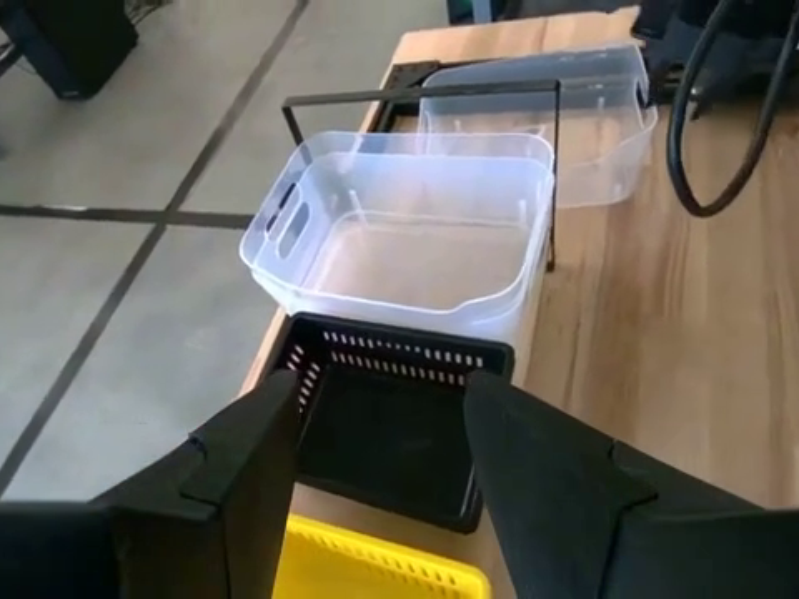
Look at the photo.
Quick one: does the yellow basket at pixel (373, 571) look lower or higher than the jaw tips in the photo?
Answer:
In the photo, the yellow basket at pixel (373, 571) appears lower than the jaw tips.
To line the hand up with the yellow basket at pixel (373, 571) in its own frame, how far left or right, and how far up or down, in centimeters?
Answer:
Shift 0.8 cm right and 21.9 cm down.
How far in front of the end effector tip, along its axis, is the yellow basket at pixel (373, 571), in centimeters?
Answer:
16.5 cm or so.
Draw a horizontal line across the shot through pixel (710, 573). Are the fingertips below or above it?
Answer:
The fingertips appear above pixel (710, 573) in the shot.
